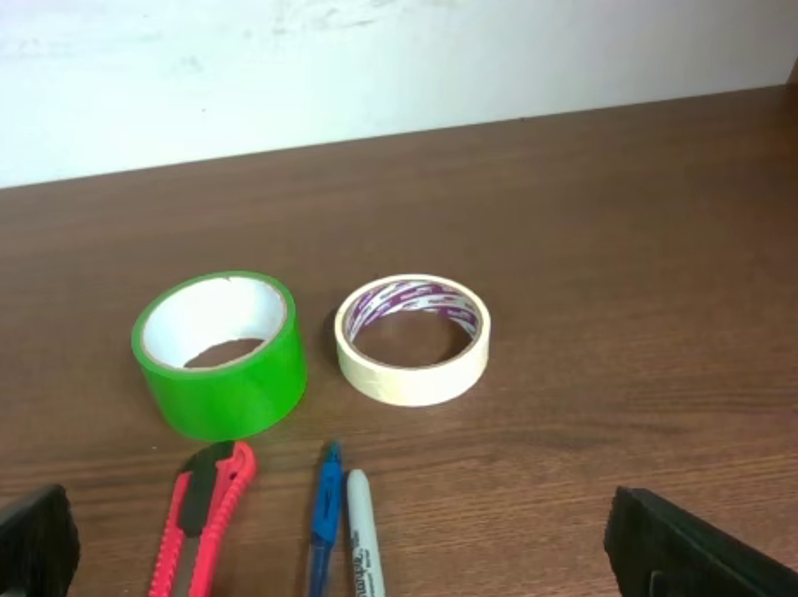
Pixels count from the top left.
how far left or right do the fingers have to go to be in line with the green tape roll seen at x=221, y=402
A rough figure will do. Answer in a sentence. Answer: The left/right displacement of the green tape roll seen at x=221, y=402 relative to the tool tip is 6 cm left.
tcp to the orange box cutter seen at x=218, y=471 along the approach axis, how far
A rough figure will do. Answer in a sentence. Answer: In the gripper's forward direction, the gap from the tips to the orange box cutter seen at x=218, y=471 measures 15 cm.
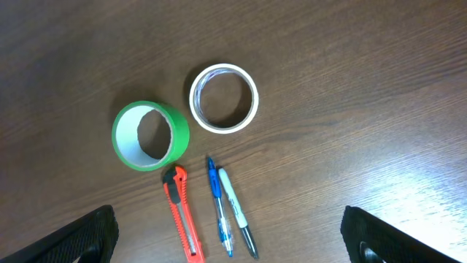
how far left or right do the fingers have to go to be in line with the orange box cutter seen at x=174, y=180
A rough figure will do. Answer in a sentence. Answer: The left/right displacement of the orange box cutter seen at x=174, y=180 relative to the tool tip is 8 cm left.
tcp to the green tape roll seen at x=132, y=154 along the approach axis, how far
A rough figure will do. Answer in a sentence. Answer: In the gripper's forward direction, the gap from the tips to the green tape roll seen at x=132, y=154 measures 21 cm.
